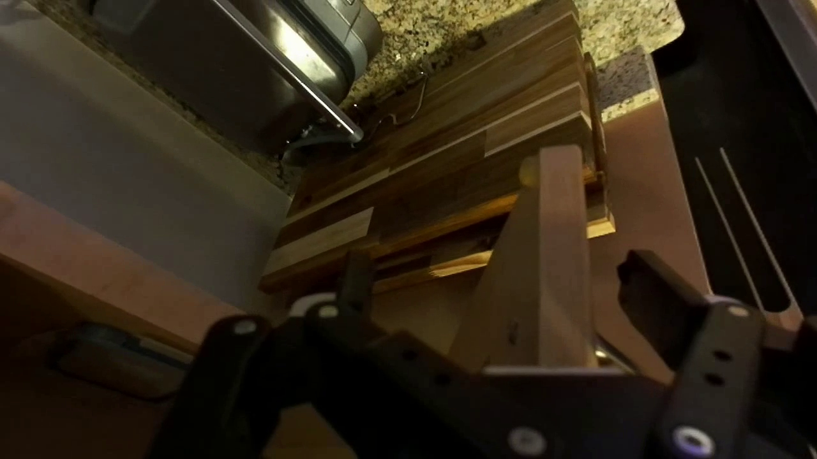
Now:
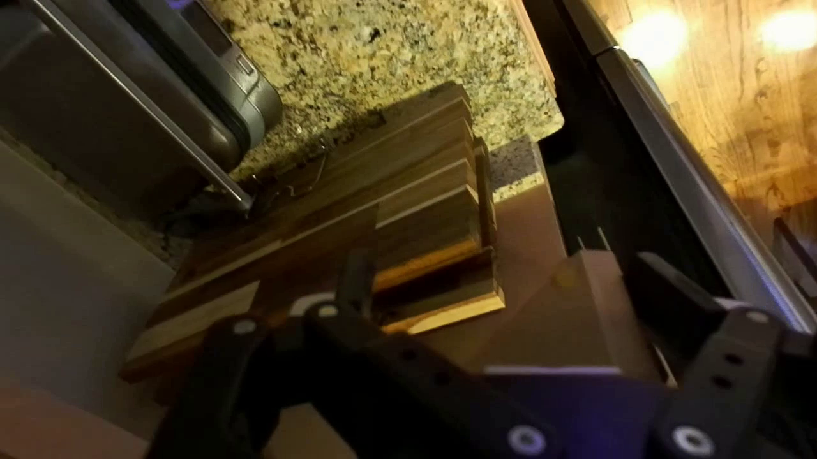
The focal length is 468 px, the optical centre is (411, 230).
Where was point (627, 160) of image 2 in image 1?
[759, 70]
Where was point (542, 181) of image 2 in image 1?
[657, 98]
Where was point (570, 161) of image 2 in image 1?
[688, 72]
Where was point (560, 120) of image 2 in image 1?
[680, 26]
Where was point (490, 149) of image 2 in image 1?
[597, 64]
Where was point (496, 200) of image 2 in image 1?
[604, 120]
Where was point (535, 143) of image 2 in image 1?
[649, 54]
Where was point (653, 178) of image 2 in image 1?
[790, 90]
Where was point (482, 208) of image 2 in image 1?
[594, 133]
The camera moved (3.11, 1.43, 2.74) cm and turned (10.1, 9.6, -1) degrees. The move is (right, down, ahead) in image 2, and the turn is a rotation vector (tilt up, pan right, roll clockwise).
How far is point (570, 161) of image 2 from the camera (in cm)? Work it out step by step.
In image 1: (688, 72)
Lens distortion: small
Without the rotation = (688, 72) rotated by (-10.1, -9.6, 1) degrees = (584, 172)
Disparity in x = 584 − 570 = 14 px
Pixels from centre = 584 − 411 = 173 px
Depth = (focal length × move right − pixels from centre × move ahead) ÷ disparity = (468 × 3.11 − 173 × 2.74) ÷ 14 = (1455.48 − 474.02) ÷ 14 = 981.46 ÷ 14 = 70.1 cm
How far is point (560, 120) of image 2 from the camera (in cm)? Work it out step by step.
In image 1: (680, 26)
Lens distortion: small
Without the rotation = (680, 26) rotated by (-10.1, -9.6, 1) degrees = (575, 133)
Disparity in x = 575 − 560 = 15 px
Pixels from centre = 575 − 411 = 164 px
Depth = (focal length × move right − pixels from centre × move ahead) ÷ disparity = (468 × 3.11 − 164 × 2.74) ÷ 15 = (1455.48 − 449.36) ÷ 15 = 1006.12 ÷ 15 = 67.1 cm
